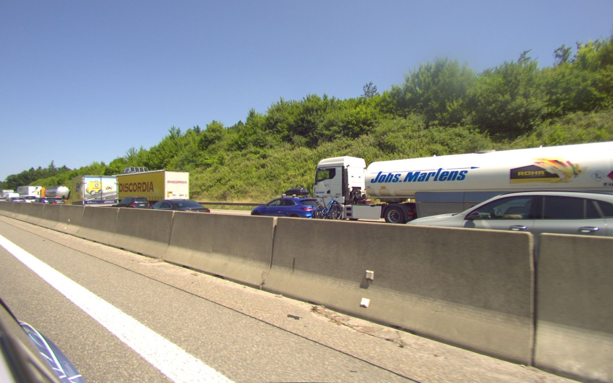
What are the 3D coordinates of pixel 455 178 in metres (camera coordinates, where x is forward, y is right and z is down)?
(13.42, 6.49, -0.48)

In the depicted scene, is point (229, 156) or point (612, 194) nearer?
point (612, 194)

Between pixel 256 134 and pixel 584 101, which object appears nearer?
pixel 584 101

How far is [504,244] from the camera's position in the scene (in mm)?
3077

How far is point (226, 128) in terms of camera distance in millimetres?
67304

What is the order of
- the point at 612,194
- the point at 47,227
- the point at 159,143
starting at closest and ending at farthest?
the point at 612,194 < the point at 47,227 < the point at 159,143

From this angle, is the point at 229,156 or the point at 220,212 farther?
the point at 229,156

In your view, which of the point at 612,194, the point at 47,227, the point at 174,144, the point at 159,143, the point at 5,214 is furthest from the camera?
the point at 159,143

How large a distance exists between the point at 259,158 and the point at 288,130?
7132mm

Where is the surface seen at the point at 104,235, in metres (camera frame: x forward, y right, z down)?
(10.23, -6.34, 1.39)

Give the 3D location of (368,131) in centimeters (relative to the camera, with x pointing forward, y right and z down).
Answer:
(3811, 797, -686)

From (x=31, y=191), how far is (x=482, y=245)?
94.9 metres

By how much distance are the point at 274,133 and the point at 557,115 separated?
34.9m

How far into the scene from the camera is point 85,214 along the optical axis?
39.2 ft

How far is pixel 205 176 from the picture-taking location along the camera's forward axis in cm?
4957

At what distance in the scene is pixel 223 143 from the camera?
196 feet

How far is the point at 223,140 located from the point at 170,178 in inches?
1295

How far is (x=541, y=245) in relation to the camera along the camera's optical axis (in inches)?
115

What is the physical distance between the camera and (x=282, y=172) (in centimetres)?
3825

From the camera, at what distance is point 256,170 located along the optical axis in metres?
43.2

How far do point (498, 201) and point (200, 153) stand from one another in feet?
199

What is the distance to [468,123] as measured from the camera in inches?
1218

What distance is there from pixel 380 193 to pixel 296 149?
25619mm
